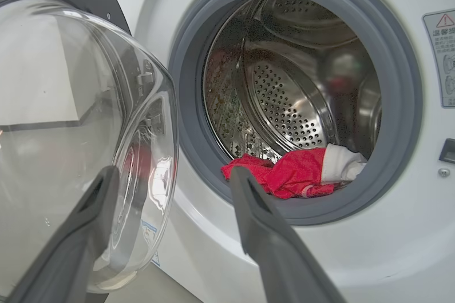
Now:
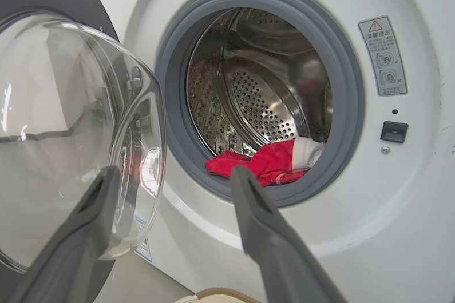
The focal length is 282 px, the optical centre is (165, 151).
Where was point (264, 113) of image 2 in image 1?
[286, 111]
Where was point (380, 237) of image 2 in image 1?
[427, 273]
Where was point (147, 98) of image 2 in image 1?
[159, 98]
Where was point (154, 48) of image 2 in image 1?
[169, 39]
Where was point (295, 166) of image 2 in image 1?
[325, 177]
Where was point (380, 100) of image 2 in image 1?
[444, 113]
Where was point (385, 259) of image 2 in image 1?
[430, 298]
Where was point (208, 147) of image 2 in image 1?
[224, 148]
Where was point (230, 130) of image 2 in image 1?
[249, 128]
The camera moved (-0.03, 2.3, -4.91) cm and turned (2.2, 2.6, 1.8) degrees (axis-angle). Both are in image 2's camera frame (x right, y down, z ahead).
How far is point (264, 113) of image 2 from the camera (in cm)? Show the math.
Same point in image 1: (286, 111)
Lens distortion: small
With the camera's turn undone = (286, 111) rotated by (-2.2, -2.6, -1.8) degrees = (269, 119)
Parallax in y = 119 − 113 = 6 px, too small to triangulate
Estimated depth ≈ 78.7 cm
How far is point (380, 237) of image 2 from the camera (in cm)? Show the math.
Same point in image 1: (427, 273)
Lens distortion: too large to triangulate
Estimated depth ≈ 32.5 cm
